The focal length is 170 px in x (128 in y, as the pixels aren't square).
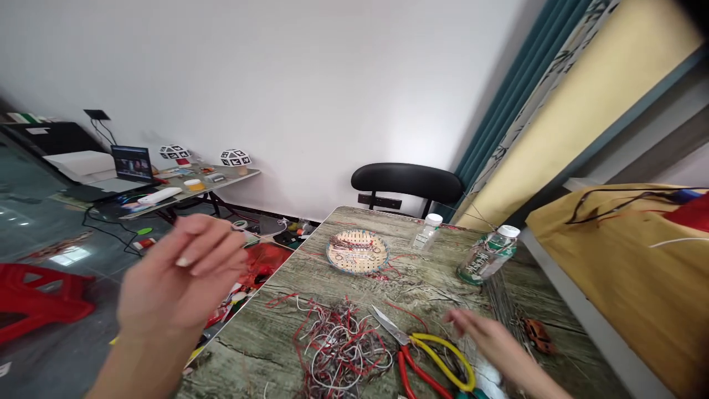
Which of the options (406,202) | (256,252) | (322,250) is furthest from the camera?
(256,252)

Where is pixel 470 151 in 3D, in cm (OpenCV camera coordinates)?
(43.7, -24.3, 65.7)

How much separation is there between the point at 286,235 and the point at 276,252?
170 mm

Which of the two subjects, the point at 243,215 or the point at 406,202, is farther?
the point at 243,215

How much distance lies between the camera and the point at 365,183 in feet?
2.779

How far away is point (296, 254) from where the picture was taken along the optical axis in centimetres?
52.8

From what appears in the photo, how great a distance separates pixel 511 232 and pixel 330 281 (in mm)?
434

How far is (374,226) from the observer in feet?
2.148

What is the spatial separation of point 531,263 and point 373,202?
721 millimetres

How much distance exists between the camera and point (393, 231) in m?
0.632

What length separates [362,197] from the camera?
42.67 inches

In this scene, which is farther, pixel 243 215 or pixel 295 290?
pixel 243 215

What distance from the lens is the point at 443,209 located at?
852mm

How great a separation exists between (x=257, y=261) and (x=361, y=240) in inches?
34.29

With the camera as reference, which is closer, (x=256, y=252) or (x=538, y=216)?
(x=538, y=216)

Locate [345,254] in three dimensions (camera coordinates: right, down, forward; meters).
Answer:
(-0.028, 0.216, 0.524)

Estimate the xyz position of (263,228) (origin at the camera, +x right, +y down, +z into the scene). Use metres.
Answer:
(-0.774, 0.322, 1.487)

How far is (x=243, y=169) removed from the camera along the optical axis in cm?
115.2

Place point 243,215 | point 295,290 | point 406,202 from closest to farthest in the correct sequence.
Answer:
point 295,290, point 406,202, point 243,215

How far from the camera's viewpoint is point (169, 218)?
113.2 cm

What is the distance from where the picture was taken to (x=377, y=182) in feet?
2.774

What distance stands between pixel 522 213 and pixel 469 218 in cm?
15.1

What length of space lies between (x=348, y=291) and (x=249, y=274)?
2.751 feet
